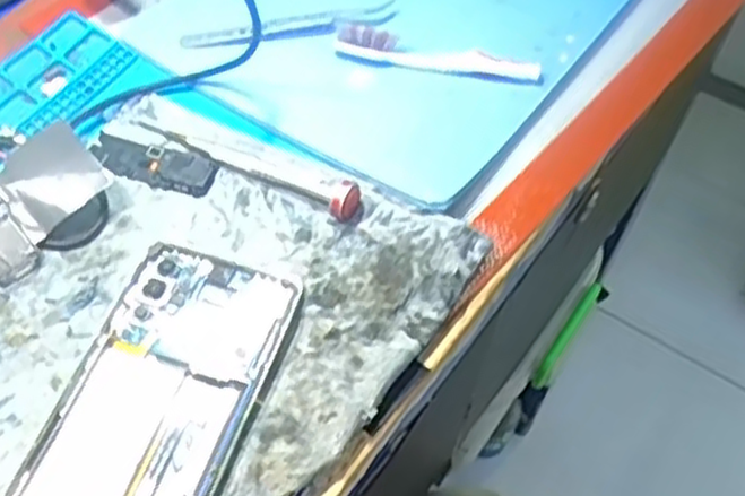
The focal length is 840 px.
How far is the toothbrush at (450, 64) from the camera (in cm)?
42.8
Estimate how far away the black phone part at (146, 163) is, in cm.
40.8
